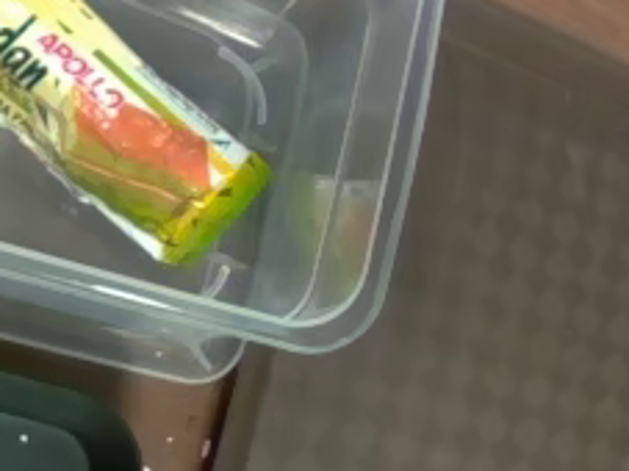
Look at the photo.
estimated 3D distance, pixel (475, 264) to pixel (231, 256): 4.1 in.
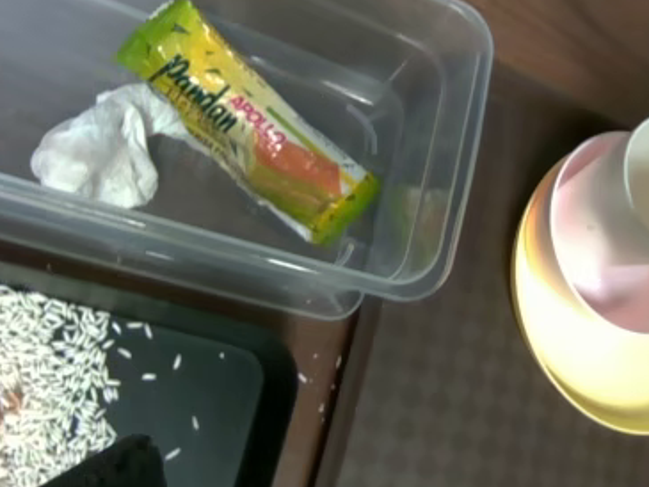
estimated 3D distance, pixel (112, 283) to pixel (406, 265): 5.6 in.
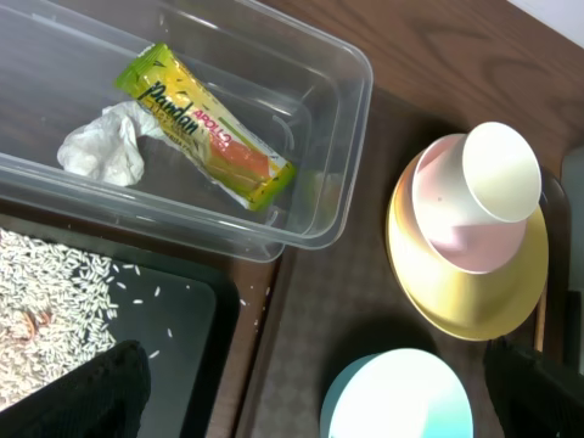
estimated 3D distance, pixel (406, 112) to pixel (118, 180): 10.4 in.
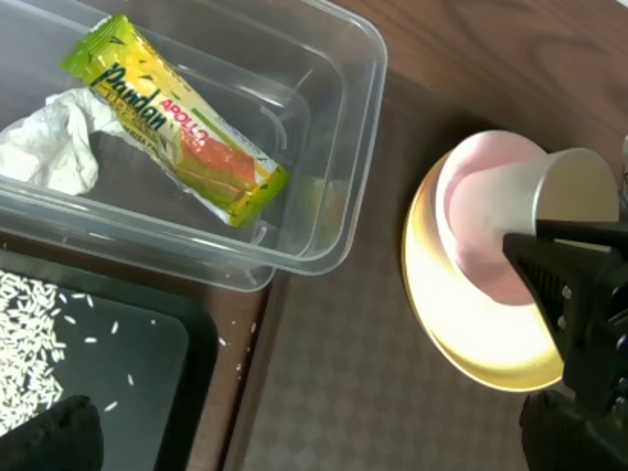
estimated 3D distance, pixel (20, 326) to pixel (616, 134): 19.9 in.
